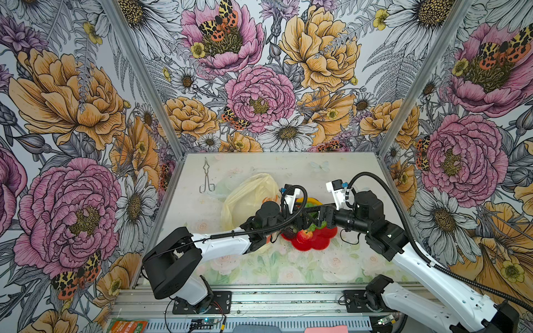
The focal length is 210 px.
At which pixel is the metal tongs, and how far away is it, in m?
(206, 167), 1.179 m
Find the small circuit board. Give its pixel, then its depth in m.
(198, 323), 0.736 m
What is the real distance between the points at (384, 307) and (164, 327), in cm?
71.9
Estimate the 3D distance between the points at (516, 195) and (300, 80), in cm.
81.9
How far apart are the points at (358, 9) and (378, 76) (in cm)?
28.9
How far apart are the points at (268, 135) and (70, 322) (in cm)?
102.0
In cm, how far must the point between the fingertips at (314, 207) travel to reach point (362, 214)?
21.2
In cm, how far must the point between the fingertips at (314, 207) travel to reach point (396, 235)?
27.8
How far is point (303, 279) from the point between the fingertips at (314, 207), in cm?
29.0
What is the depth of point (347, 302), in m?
0.75
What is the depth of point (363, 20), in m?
0.78
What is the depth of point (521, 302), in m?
0.40
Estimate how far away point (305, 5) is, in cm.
75.0
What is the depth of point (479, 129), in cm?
68.9
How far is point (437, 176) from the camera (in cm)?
86.2
